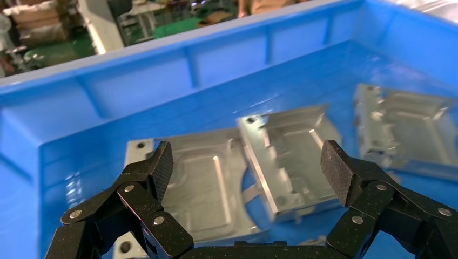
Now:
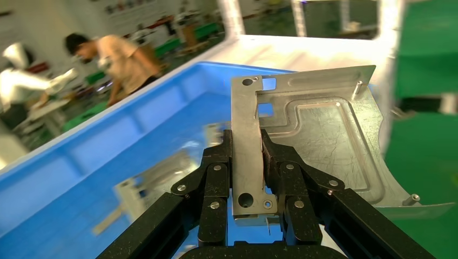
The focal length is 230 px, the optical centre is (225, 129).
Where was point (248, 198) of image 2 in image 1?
moved
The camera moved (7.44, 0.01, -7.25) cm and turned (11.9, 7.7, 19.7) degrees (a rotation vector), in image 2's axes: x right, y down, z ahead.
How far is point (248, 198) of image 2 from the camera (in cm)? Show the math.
Match in image 1: it moved, so can't triangulate
Depth ≈ 13.4 cm
